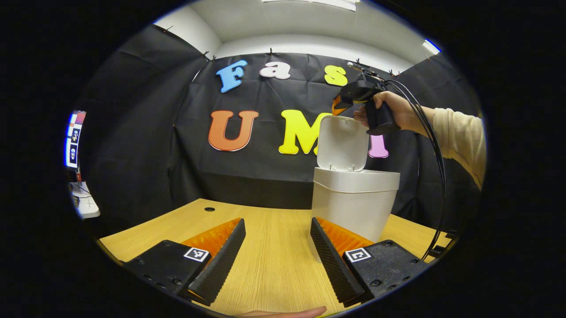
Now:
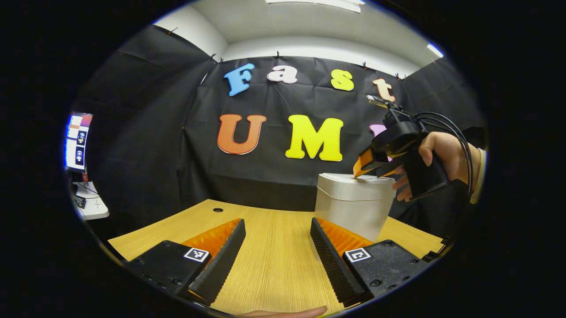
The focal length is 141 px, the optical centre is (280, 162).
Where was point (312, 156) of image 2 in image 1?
[306, 152]
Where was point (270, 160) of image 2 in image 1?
[263, 156]
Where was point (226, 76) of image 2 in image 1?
[218, 73]
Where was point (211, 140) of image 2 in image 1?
[202, 137]
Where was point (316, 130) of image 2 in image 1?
[310, 124]
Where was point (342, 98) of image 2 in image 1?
[336, 93]
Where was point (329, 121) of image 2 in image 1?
[323, 116]
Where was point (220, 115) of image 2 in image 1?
[211, 112]
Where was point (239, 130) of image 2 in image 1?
[230, 126]
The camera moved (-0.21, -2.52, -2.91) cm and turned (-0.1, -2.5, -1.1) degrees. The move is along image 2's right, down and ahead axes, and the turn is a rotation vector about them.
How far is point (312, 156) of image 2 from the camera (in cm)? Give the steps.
In image 1: (306, 152)
Lens distortion: small
Corrected for the turn = (306, 152) rotated by (0.1, 2.5, 1.1) degrees = (313, 152)
Disparity in y = 152 − 156 = -4 px, too small to triangulate
Depth ≈ 76.6 cm
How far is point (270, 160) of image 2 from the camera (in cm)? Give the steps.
In image 1: (263, 156)
Lens distortion: small
Corrected for the turn = (263, 156) rotated by (0.1, 2.5, 1.1) degrees = (269, 156)
Disparity in y = 156 − 160 = -4 px, too small to triangulate
Depth ≈ 76.7 cm
